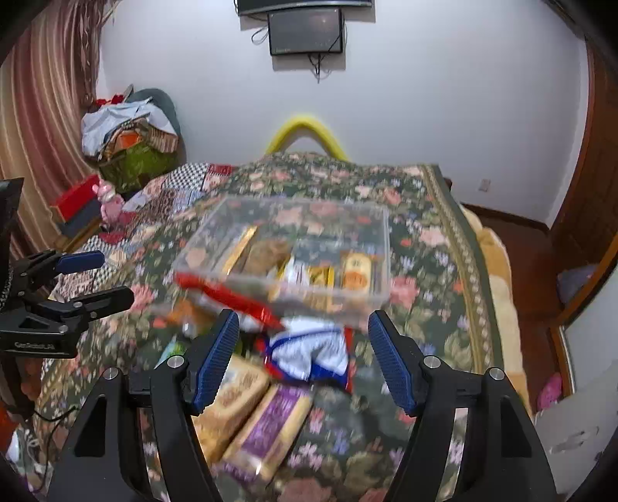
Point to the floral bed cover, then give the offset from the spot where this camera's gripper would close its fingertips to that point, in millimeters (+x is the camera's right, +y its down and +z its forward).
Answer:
(436,270), offset (200, -14, 189)

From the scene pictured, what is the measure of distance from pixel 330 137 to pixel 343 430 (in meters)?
1.457

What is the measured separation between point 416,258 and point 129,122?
5.519 ft

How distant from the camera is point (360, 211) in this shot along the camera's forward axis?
0.339m

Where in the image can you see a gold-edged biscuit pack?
(239, 248)

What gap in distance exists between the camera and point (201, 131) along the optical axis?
1412mm

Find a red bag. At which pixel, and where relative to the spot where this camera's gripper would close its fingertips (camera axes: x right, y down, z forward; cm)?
(228,295), offset (-6.8, -0.1, 7.6)

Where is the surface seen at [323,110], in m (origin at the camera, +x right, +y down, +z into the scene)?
(0.127, -0.864, 1.224)

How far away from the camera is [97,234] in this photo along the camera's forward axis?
74.4 cm

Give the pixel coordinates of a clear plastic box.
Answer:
[381, 266]

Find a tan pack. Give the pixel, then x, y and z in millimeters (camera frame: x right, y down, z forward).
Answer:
(235, 390), at (-57, 115, 177)

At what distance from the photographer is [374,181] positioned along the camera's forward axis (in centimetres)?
56.8

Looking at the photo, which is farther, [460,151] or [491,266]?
[460,151]

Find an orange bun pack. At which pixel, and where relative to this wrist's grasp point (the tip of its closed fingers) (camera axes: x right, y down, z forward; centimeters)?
[356,273], offset (6.8, -1.4, 17.4)

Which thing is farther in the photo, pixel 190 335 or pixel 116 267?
pixel 116 267

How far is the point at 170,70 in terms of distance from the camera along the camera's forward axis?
42.91 inches

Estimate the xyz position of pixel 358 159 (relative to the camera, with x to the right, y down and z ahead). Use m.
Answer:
(0.357, -0.613, 1.405)

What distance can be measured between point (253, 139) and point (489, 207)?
1.792 meters

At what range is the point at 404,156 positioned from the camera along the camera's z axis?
1320 mm

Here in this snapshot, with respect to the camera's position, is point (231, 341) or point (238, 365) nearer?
point (231, 341)

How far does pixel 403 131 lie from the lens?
3.969 ft

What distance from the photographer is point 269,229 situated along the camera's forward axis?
0.409 m

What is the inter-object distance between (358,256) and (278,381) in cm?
19.3
